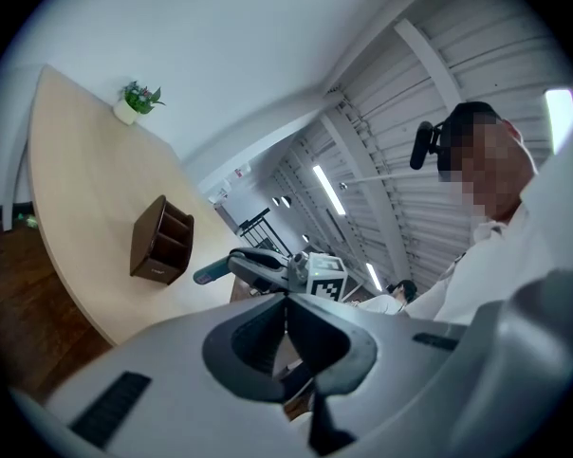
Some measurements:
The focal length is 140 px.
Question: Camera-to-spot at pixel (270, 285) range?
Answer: 0.7 feet.

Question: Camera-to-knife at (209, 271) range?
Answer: 0.7 feet.

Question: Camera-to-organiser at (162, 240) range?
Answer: 0.8 feet.

